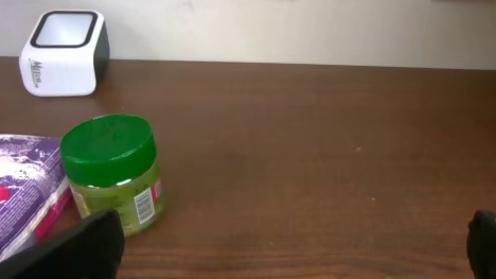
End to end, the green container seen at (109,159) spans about 0.098 m.
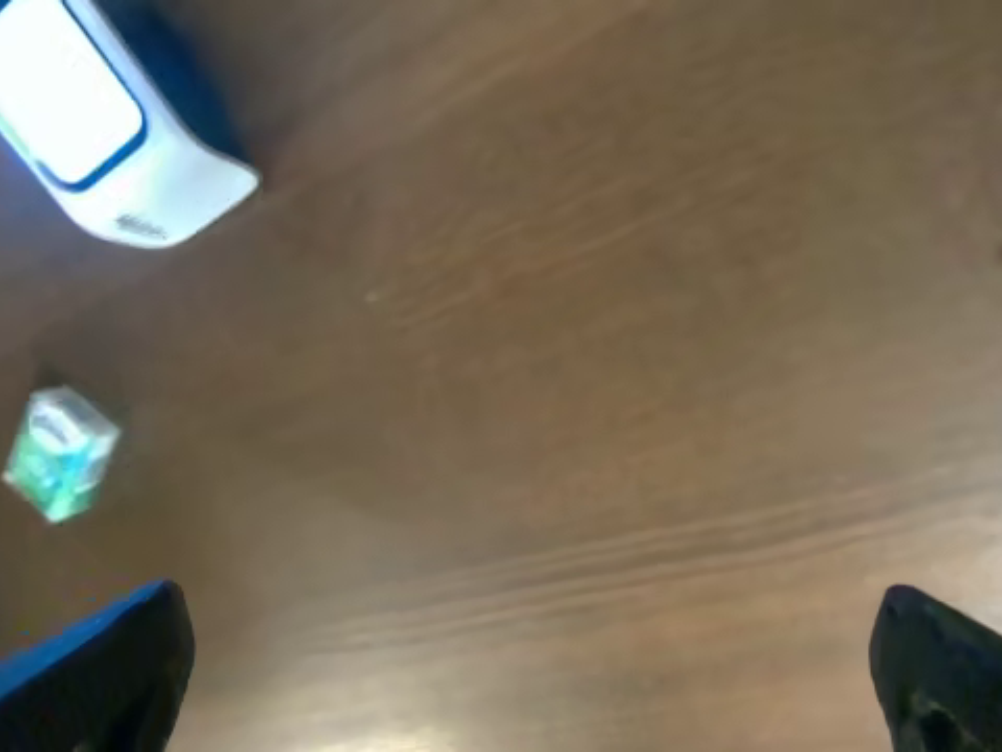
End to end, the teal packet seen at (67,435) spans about 0.080 m.
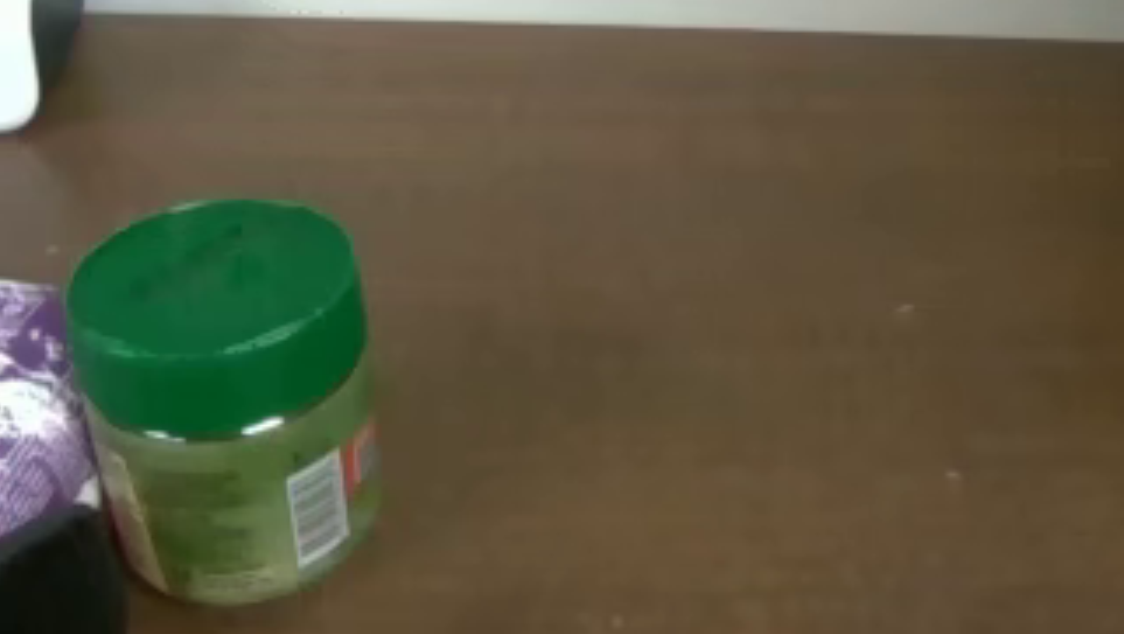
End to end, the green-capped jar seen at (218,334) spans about 0.100 m.
